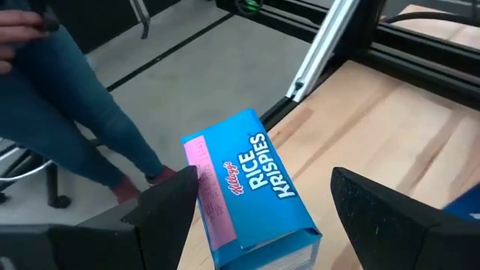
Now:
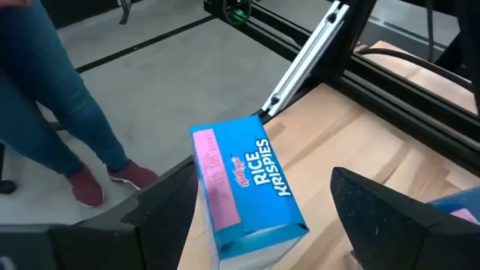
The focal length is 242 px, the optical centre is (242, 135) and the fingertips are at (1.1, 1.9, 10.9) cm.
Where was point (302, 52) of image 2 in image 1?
[322, 31]
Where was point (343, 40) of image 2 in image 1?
[367, 11]
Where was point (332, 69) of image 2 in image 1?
[357, 43]
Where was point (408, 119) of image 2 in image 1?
[454, 85]
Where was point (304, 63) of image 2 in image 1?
[325, 42]
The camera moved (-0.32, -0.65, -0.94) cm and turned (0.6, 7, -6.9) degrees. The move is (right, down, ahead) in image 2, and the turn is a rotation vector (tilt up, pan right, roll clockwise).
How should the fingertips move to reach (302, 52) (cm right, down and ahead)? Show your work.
In image 1: (322, 31)
Lens distortion: small
With the camera's turn undone = (322, 31) rotated by (-0.6, -7, 6.9) degrees = (301, 46)
Parallax in y = 46 − 52 = -6 px, too small to triangulate
Depth by eye ≈ 29.0 cm
Right of the camera = (x − centre x) × depth ÷ focal length = (302 − 242) × 29.0 ÷ 242 = 7.2 cm
Down from the camera = (y − centre y) × depth ÷ focal length = (52 − 135) × 29.0 ÷ 242 = -9.9 cm
From the fingertips = (right, down, depth) − fingertips = (7.2, -9.9, 29.0) − (1.1, 1.9, 10.9) = (6.1, -11.8, 18.1) cm
Would the fingertips close on that exact spot? no
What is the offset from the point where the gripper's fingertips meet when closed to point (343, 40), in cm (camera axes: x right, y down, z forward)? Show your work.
In image 1: (367, 11)
Lens distortion: small
With the camera's turn undone = (367, 11) rotated by (-0.6, -7, 6.9) degrees = (344, 34)
Parallax in y = 34 − 40 = -6 px, too small to triangulate
Depth by eye ≈ 29.7 cm
Right of the camera = (x − centre x) × depth ÷ focal length = (343 − 242) × 29.7 ÷ 242 = 12.4 cm
Down from the camera = (y − centre y) × depth ÷ focal length = (40 − 135) × 29.7 ÷ 242 = -11.7 cm
From the fingertips = (right, down, depth) − fingertips = (12.4, -11.7, 29.7) − (1.1, 1.9, 10.9) = (11.3, -13.6, 18.8) cm
Would the fingertips close on that exact spot? no
